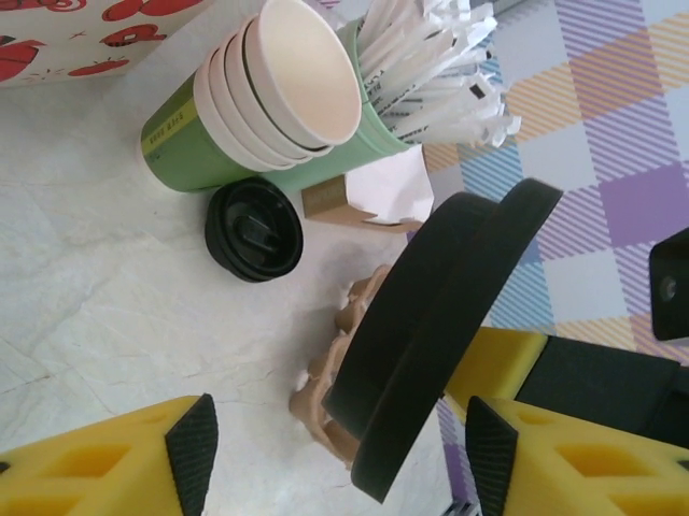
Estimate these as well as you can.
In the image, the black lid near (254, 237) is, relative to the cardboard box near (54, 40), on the right.
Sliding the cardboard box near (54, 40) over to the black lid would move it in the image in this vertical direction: down.
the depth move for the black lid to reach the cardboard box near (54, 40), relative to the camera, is closer
